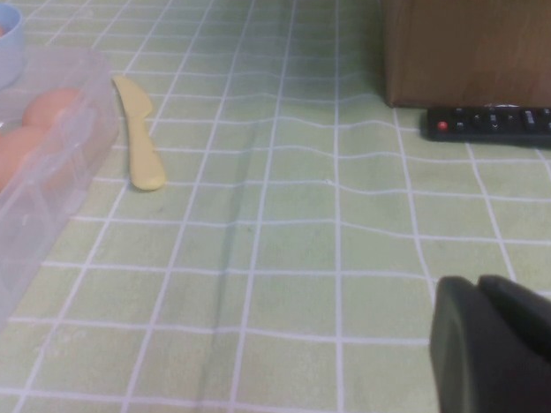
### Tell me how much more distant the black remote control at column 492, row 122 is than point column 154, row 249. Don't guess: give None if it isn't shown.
Approx. 7.7 centimetres.

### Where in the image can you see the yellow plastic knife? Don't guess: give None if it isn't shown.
column 139, row 137

